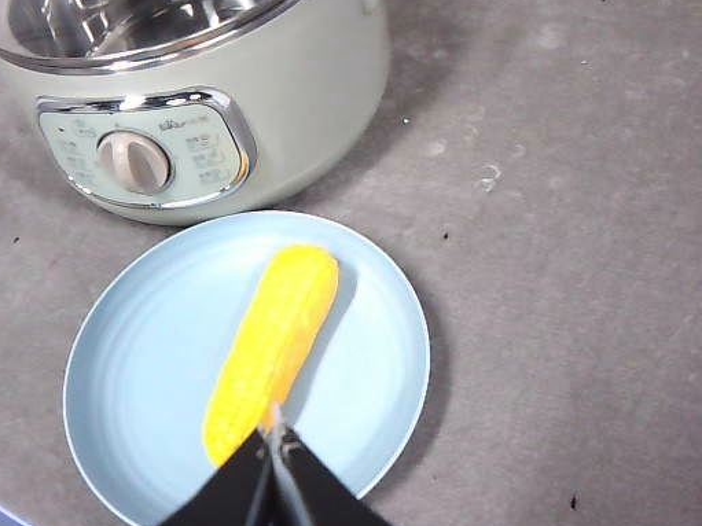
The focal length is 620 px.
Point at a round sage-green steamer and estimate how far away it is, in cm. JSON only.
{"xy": [276, 106], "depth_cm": 33.3}
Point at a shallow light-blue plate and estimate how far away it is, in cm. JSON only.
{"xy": [372, 408], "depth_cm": 32.0}
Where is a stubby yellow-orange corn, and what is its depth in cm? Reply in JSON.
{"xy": [272, 352], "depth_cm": 31.3}
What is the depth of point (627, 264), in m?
0.337
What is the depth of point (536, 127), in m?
0.401
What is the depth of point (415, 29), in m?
0.476
